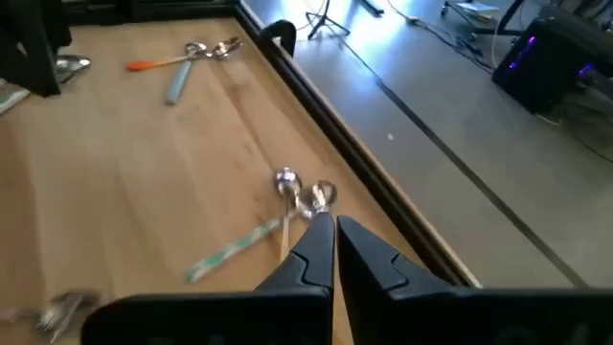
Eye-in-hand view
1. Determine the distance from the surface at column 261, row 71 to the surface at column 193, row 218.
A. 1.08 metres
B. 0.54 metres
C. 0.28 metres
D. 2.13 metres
C
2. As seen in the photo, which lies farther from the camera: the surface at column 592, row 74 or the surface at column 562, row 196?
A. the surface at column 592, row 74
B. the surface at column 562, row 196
A
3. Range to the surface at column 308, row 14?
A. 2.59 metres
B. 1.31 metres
A
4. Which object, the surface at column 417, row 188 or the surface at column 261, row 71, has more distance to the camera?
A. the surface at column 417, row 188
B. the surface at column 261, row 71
A
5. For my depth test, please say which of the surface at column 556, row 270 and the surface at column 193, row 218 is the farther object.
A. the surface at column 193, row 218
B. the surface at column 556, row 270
B
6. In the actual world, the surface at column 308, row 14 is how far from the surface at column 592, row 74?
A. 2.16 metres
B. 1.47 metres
A
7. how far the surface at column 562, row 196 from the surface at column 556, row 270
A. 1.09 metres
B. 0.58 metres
B
